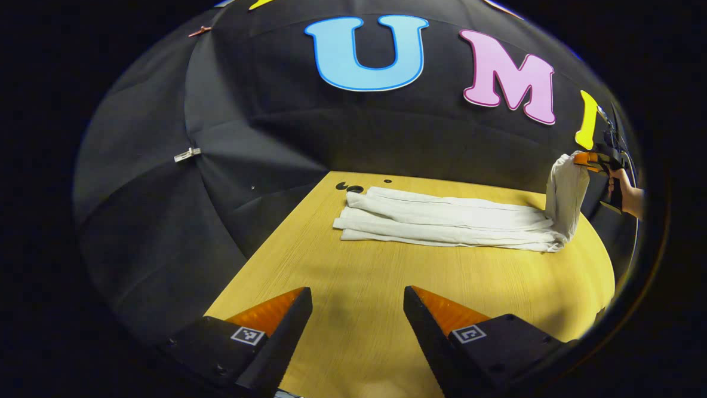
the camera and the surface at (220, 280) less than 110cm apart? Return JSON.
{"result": true}

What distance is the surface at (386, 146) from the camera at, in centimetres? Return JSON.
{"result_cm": 58.7}

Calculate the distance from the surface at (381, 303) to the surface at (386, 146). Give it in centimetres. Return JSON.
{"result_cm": 50.7}

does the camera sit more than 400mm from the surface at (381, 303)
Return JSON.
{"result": false}

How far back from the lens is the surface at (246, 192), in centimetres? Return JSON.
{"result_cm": 67.4}

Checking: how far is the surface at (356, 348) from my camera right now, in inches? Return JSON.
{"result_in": 7.4}

